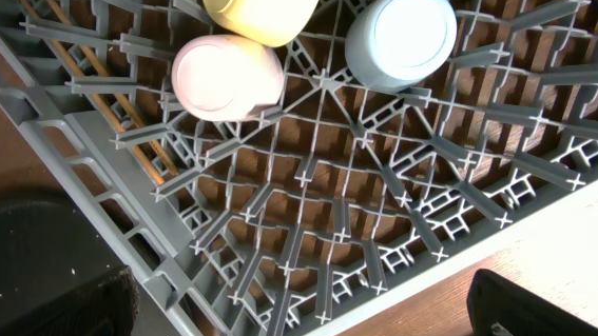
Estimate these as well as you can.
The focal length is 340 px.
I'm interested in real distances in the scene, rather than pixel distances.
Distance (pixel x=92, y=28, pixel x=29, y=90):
0.089 metres
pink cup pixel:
x=227, y=74
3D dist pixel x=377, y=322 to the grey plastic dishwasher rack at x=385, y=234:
0.109 metres
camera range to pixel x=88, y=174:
0.320 metres
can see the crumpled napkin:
no
